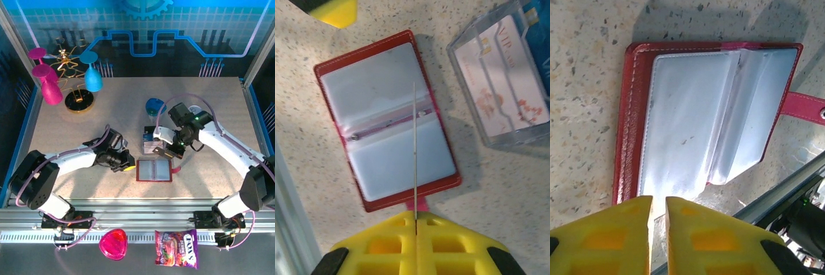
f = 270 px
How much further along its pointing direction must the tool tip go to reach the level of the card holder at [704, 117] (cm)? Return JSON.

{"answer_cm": 6.2}

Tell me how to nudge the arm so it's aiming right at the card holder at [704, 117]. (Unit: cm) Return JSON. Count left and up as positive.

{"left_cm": -2.4, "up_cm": 0.2}

